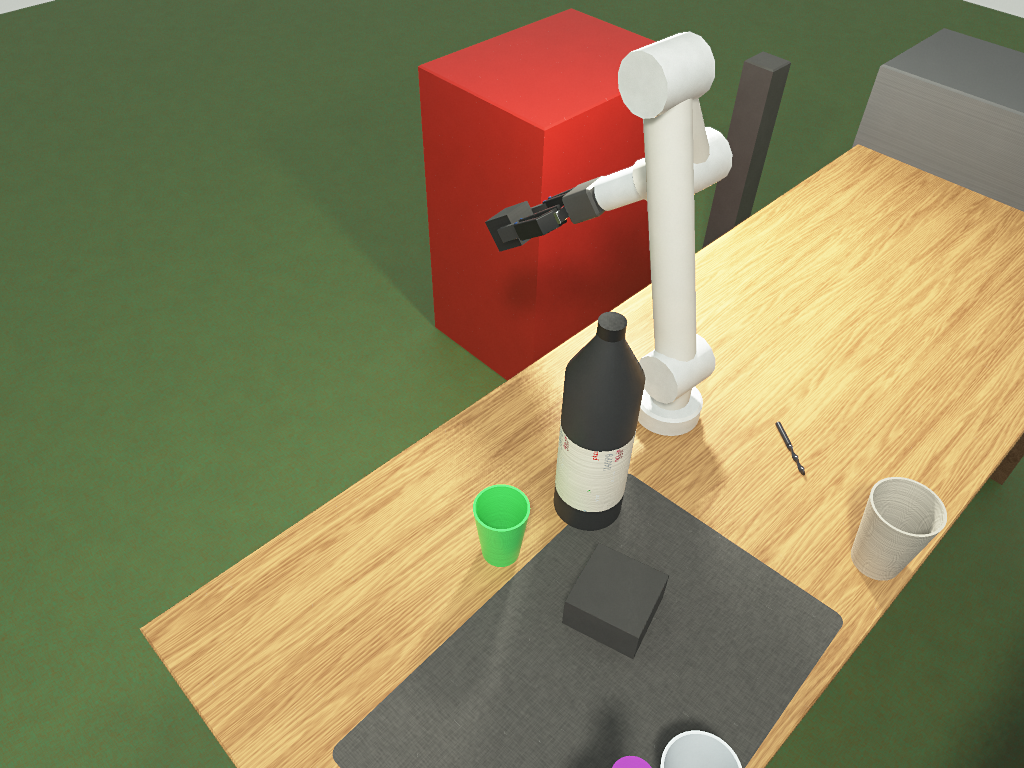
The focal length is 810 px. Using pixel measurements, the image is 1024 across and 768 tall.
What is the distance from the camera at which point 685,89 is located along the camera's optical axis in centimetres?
86.1

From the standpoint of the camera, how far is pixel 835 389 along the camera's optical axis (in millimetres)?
1207

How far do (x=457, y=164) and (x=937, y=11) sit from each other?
3.613 meters

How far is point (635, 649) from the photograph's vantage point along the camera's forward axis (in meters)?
0.885

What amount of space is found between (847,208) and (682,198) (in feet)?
2.520

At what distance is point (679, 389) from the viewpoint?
1063 millimetres

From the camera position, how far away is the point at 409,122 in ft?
10.866

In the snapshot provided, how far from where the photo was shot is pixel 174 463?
80.51 inches

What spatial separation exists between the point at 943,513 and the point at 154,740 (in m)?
1.452

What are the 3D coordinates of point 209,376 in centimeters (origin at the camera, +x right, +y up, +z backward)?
(-84.6, 2.1, -226.4)

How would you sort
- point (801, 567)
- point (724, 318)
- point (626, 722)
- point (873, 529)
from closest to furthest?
point (626, 722), point (873, 529), point (801, 567), point (724, 318)

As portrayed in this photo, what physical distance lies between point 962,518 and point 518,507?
1.489m

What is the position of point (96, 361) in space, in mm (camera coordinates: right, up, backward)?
(-1180, 64, -2299)

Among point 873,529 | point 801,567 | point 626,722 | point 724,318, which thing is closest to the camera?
point 626,722

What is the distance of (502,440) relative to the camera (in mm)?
1125

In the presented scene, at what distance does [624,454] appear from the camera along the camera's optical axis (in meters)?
0.932

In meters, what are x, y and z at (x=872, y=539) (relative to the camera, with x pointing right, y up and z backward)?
(0.417, -0.180, -0.937)

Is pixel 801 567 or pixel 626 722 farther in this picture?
pixel 801 567

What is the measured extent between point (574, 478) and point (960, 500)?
529mm

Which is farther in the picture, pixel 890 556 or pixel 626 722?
pixel 890 556

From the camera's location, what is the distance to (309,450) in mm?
2082

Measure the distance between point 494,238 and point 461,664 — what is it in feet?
2.103
